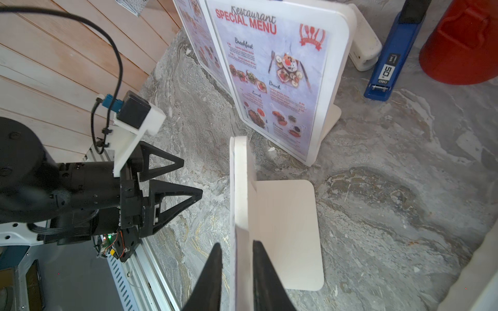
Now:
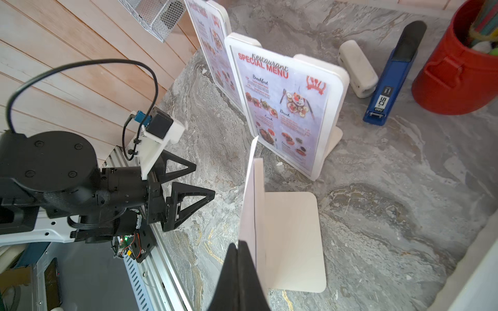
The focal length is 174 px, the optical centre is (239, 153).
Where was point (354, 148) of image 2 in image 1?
[354, 127]
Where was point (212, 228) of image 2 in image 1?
[199, 223]
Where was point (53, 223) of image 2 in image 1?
[15, 225]
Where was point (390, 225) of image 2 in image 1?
[396, 212]
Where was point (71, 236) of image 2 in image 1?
[39, 239]
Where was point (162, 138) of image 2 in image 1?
moved
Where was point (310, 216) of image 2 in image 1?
[305, 205]
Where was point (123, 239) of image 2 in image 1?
[106, 237]
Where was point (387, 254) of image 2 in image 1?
[392, 244]
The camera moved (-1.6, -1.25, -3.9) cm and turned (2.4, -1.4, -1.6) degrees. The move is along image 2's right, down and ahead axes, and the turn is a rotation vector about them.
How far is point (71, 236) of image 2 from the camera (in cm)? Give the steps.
In image 1: (39, 239)
Lens distortion: small, but non-square pixels can throw off triangulation
Depth ≈ 35.2 cm
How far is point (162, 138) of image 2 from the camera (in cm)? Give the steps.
In image 1: it moved, so can't triangulate
Depth ≈ 23.8 cm
